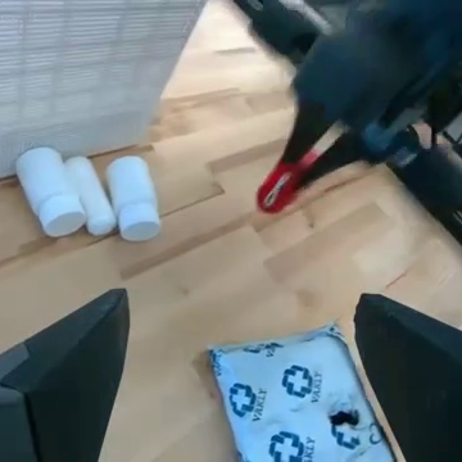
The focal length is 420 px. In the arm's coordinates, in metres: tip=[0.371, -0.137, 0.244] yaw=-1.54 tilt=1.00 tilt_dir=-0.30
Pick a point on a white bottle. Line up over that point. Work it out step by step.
White bottle: pixel (51, 193)
Going straight down, the gripper lands at: (70, 429)
Gap right in the image: about -0.049 m
Gap up in the image: about 0.176 m
Image right, in the arm's axes = (cos(yaw), sin(yaw)) = (cos(-1.54), sin(-1.54)) = (0.031, -1.000)
Image up, in the arm's axes = (-sin(yaw), cos(yaw)) = (1.000, 0.031)
Move = gap right * image right + gap up * image up = -0.049 * (0.031, -1.000) + 0.176 * (1.000, 0.031) = (0.174, 0.054) m
New position = tip + move = (0.371, -0.137) + (0.174, 0.054) = (0.545, -0.083) m
Distance to move = sqrt(0.174^2 + 0.054^2) = 0.182 m
Lined up before moving (within 0.02 m)? 0.182 >= 0.02, so no
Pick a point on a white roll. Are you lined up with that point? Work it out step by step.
White roll: pixel (77, 164)
Going straight down, the gripper lands at: (70, 429)
Gap right in the image: about -0.033 m
Gap up in the image: about 0.220 m
Image right, in the arm's axes = (cos(yaw), sin(yaw)) = (cos(-1.54), sin(-1.54)) = (0.031, -1.000)
Image up, in the arm's axes = (-sin(yaw), cos(yaw)) = (1.000, 0.031)
Move = gap right * image right + gap up * image up = -0.033 * (0.031, -1.000) + 0.220 * (1.000, 0.031) = (0.219, 0.040) m
New position = tip + move = (0.371, -0.137) + (0.219, 0.040) = (0.590, -0.097) m
Distance to move = sqrt(0.219^2 + 0.040^2) = 0.223 m
Lined up (within 0.02 m)? 0.223 >= 0.02, so no
